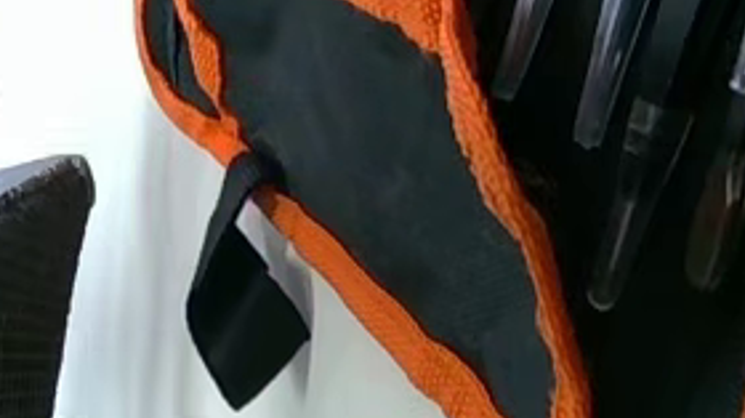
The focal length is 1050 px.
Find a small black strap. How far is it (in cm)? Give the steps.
Position in the image: (246, 323)
Endpoints: (221, 192), (260, 391)
Apparent span = √((260 − 221)² + (391 − 192)²) = 203 px
True span ≈ 4.0 cm
Depth = focal length × true span ÷ apparent span = 1050 × 4.0 ÷ 203 = 20.7 cm
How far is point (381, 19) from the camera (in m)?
0.154
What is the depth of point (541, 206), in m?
0.123
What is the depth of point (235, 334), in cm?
20.7
